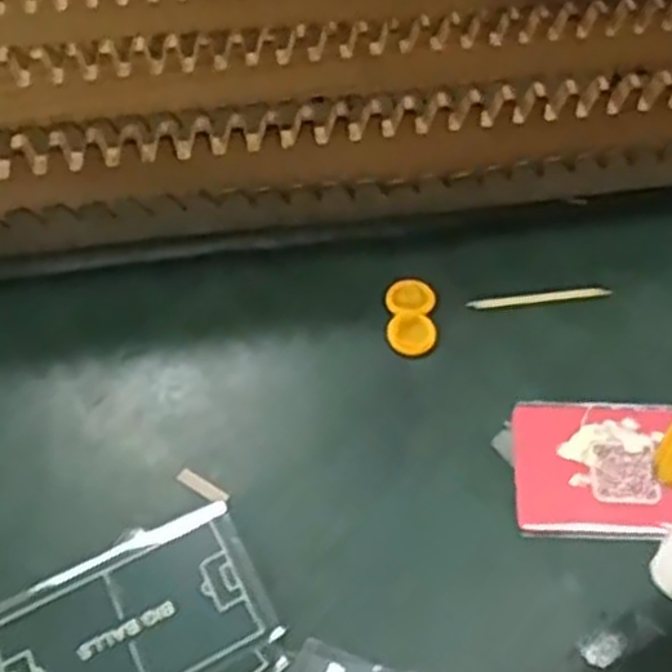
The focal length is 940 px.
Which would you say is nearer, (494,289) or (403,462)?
(403,462)

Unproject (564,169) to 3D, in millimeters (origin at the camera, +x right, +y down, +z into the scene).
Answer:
(104, -76, 414)

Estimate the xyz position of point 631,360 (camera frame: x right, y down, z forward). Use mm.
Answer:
(128, 11, 399)

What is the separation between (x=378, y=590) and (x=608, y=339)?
147mm

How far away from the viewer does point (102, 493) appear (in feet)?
1.233

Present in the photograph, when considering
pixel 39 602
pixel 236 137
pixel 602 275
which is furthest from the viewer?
pixel 602 275

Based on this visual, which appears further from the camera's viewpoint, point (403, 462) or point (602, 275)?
point (602, 275)

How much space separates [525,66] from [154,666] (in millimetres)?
297

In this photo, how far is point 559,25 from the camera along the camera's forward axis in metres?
0.418

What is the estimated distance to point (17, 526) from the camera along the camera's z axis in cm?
36.9

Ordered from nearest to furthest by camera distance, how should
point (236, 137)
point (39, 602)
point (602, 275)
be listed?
point (39, 602), point (236, 137), point (602, 275)

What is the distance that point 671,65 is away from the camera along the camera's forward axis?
0.443 m

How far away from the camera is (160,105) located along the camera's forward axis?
43.1 centimetres

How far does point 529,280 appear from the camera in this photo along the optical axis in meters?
0.422

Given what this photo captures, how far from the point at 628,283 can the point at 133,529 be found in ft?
0.769

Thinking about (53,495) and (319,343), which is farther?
(319,343)

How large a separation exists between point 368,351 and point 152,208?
0.111m

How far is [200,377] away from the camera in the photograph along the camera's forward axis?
0.406 metres

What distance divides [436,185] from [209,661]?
21.0cm

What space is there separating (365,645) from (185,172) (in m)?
0.197

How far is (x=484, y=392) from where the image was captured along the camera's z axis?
39.0 cm

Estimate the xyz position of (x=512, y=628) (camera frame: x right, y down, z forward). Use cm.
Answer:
(6.3, 10.3, 33.8)

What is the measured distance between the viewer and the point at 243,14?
0.458m
